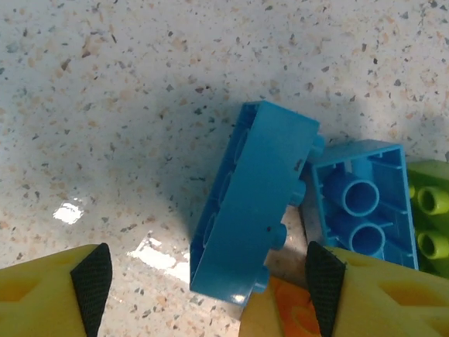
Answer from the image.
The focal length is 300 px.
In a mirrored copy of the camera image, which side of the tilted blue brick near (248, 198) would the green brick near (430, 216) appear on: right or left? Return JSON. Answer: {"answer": "left"}
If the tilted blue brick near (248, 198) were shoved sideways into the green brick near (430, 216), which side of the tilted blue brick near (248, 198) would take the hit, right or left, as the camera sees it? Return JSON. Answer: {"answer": "right"}
